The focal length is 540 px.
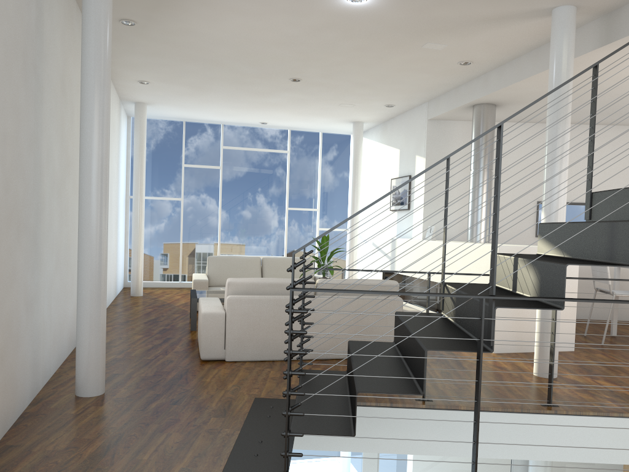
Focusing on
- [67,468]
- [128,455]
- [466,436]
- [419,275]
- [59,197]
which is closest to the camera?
[67,468]

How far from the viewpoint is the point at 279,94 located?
6.09 metres

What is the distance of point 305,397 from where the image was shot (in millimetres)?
2444

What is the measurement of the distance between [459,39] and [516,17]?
0.53 m

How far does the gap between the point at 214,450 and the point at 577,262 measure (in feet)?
5.34

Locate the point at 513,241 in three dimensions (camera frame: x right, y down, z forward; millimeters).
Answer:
(2266, -103, 6191)

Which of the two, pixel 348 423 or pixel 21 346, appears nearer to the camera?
pixel 348 423

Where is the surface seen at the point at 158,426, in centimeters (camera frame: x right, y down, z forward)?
(-71, 80, 248)

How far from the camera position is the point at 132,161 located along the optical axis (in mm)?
7724

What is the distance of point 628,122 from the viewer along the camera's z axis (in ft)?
19.5

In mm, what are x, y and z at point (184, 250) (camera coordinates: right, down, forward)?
(-1900, 3, 7964)

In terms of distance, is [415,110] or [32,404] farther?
[415,110]

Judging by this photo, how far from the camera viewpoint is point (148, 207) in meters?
7.81

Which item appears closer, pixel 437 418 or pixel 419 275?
pixel 437 418

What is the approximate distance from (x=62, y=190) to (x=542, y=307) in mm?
2835

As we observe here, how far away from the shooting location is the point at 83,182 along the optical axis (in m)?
2.82

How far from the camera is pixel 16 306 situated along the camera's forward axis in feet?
8.05

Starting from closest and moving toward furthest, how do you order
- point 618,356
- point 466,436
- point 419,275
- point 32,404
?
1. point 32,404
2. point 466,436
3. point 618,356
4. point 419,275

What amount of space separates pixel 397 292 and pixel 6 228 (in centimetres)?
164

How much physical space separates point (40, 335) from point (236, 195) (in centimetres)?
537

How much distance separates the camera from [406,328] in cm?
246

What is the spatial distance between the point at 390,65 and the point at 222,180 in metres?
3.84

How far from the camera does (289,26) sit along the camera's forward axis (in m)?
4.00
